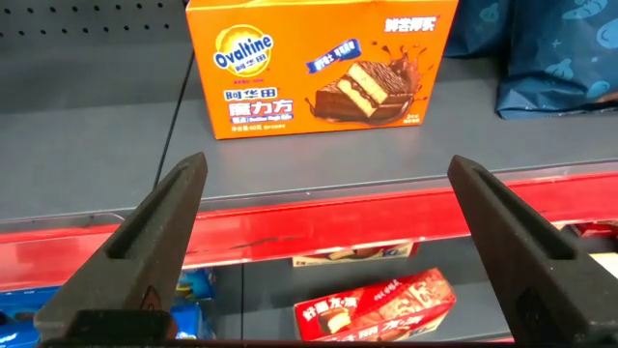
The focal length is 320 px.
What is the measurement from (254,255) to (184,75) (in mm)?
225

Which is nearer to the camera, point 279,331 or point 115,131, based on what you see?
point 115,131

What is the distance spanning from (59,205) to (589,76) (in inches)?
16.43

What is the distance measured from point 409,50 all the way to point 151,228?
0.217 meters

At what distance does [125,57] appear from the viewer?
0.380 meters

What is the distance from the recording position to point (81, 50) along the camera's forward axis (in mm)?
394

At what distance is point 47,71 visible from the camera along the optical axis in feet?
1.169

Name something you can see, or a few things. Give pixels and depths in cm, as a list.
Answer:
- orange box [319,67]: 23.4 cm

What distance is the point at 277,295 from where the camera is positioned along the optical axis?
1.976 ft

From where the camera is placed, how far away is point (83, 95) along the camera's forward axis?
0.318 meters

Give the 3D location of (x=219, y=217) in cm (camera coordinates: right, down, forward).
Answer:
(-6.0, 3.0, 21.6)

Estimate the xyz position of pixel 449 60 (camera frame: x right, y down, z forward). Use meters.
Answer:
(0.170, -0.136, 0.375)

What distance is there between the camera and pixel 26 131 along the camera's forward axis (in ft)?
0.898

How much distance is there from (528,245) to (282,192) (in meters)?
0.161

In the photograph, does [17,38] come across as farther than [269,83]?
Yes

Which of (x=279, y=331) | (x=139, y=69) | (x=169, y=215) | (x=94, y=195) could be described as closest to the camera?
(x=169, y=215)

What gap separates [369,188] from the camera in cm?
22.6

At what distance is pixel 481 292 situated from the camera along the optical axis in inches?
23.81
